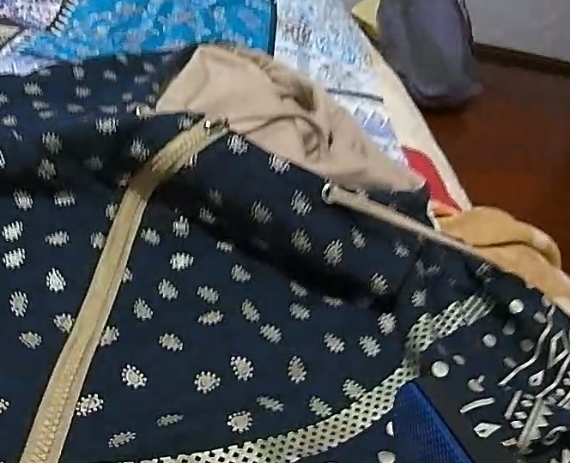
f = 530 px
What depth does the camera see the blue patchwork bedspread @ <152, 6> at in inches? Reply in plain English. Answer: The blue patchwork bedspread @ <152, 6> sits about 19.7 in away.
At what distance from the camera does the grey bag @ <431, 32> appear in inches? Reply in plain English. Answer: 54.1 in, roughly.
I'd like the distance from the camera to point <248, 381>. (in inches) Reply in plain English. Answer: Point <248, 381> sits about 9.5 in away.
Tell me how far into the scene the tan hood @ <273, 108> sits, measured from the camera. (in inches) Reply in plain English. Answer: 13.8 in, roughly.
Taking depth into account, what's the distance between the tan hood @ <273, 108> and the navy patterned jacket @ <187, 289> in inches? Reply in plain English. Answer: Close to 5.6 in.
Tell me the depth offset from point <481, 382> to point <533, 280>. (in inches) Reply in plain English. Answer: Estimated 4.2 in.
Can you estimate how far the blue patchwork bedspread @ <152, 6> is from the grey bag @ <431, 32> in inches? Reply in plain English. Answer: Best guess: 42.6 in.
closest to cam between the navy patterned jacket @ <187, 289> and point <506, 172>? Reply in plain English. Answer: It looks like the navy patterned jacket @ <187, 289> is nearer.
